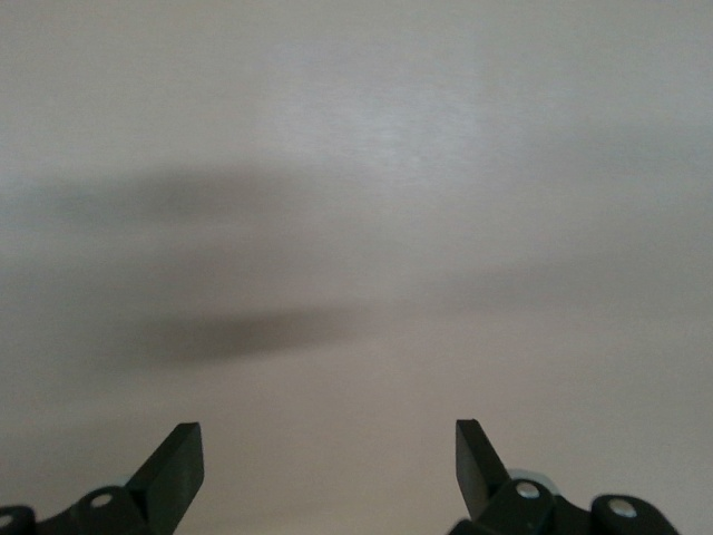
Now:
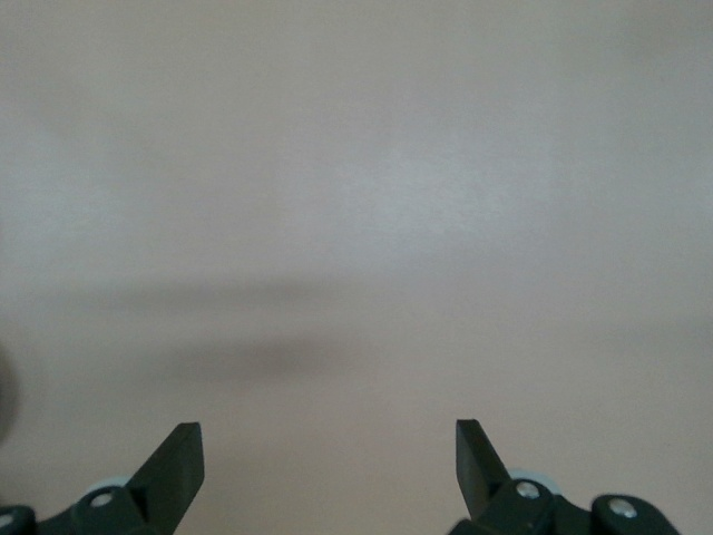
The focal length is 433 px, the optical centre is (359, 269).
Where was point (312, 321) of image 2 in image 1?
[341, 418]
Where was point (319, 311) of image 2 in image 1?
[351, 402]
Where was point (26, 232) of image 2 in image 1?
out of view
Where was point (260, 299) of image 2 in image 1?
[251, 393]
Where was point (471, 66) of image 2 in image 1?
out of view
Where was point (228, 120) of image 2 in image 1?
[157, 77]
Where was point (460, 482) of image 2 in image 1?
on the gripper
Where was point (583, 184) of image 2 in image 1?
out of view
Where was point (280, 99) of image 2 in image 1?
[256, 30]
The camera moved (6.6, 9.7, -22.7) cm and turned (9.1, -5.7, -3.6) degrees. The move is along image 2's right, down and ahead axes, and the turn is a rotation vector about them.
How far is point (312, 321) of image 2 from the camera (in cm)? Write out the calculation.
In image 1: (341, 418)
Lens distortion: small
Corrected for the turn = (341, 418) rotated by (-9.1, 5.7, 3.6) degrees = (372, 500)
Disparity in y = 500 - 321 = 179 px
Pixels from centre = 500 - 269 = 231 px
Depth = (focal length * move down - pixels from centre * move ahead) / disparity = (433 * 9.7 - 231 * (-22.7)) / 179 = (4200.1 - (-5243.7)) / 179 = 9443.8 / 179 = 52.8 cm
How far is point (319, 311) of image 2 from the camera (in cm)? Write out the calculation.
In image 1: (351, 402)
Lens distortion: small
Corrected for the turn = (351, 402) rotated by (-9.1, 5.7, 3.6) degrees = (384, 483)
Disparity in y = 483 - 311 = 172 px
Pixels from centre = 483 - 269 = 214 px
Depth = (focal length * move down - pixels from centre * move ahead) / disparity = (433 * 9.7 - 214 * (-22.7)) / 172 = (4200.1 - (-4857.8)) / 172 = 9057.9 / 172 = 52.7 cm
